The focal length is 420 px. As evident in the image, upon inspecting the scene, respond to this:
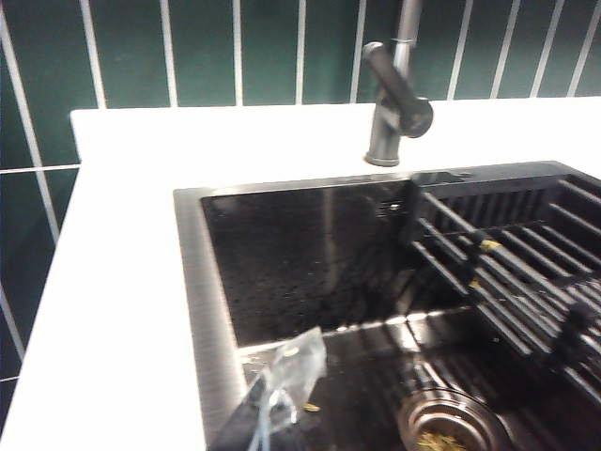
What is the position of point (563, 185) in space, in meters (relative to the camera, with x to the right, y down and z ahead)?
(0.311, -0.050, 0.522)

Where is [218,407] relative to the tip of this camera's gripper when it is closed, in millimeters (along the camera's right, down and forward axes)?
(-34, 49, 111)

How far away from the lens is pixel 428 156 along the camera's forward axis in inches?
22.82

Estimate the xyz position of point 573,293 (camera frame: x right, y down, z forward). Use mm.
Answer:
(263, 67, 426)

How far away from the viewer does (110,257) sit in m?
0.32

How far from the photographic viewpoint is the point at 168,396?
0.701 ft

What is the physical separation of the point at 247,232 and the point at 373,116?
213 mm

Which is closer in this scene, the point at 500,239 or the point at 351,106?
the point at 500,239

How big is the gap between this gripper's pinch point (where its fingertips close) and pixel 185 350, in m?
0.16

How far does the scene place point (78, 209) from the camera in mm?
385

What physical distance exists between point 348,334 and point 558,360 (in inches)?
10.78

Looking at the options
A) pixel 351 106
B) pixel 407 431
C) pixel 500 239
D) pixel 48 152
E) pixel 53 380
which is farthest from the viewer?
pixel 351 106

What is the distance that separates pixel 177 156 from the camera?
1.713 ft

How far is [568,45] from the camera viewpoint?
25.34 inches

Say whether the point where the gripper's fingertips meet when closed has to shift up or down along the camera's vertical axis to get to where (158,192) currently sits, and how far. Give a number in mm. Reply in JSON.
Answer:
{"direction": "up", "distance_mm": 73}

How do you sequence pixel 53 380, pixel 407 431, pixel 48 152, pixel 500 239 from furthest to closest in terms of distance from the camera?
1. pixel 500 239
2. pixel 48 152
3. pixel 407 431
4. pixel 53 380

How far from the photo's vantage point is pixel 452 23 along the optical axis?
0.57 m

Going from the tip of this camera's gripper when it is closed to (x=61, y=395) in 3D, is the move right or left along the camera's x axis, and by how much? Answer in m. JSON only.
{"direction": "left", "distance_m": 0.112}

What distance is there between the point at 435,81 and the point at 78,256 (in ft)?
1.67

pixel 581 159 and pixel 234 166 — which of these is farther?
pixel 581 159

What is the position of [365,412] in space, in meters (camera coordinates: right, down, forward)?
(0.061, 0.199, 0.458)

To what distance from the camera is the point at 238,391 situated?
0.21 metres

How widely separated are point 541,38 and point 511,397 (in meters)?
0.50

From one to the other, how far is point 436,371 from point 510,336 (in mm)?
169

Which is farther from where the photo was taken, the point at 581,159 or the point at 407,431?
the point at 581,159

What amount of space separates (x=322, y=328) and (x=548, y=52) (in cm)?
52.6

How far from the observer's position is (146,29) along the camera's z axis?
0.46 metres
